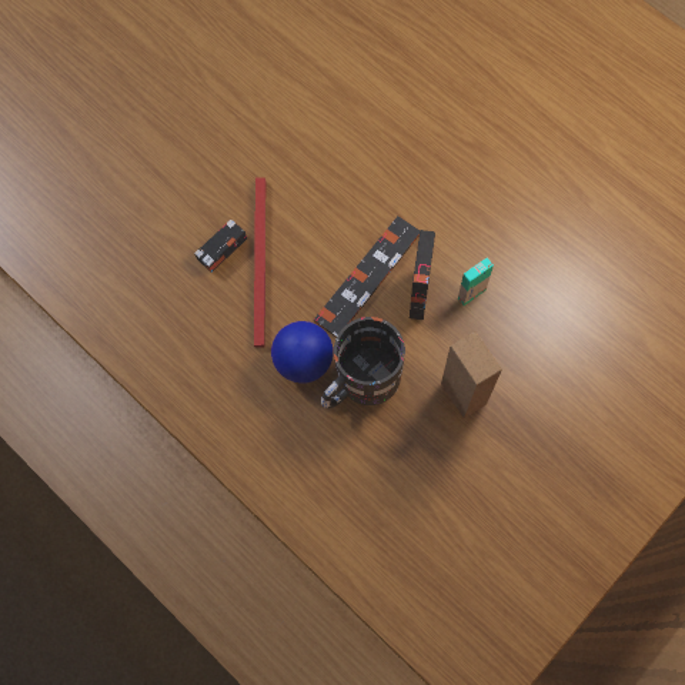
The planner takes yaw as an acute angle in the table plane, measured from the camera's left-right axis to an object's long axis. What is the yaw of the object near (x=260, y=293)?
89 degrees.

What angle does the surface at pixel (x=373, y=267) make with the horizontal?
0 degrees.

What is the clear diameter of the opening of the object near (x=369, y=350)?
6.6 cm.

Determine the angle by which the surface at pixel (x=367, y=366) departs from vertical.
90 degrees.

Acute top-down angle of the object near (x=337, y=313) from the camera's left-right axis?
53 degrees.

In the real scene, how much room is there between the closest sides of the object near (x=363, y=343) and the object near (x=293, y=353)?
0.6 cm.

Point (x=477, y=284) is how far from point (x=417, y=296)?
7.5 cm.

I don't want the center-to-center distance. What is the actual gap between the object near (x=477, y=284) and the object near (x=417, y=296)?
3.5 cm.

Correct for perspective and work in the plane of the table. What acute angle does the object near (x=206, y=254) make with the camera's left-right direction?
46 degrees.

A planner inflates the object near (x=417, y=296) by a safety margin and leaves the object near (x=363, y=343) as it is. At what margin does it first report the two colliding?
4.4 cm.

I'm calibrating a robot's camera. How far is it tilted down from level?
72 degrees.

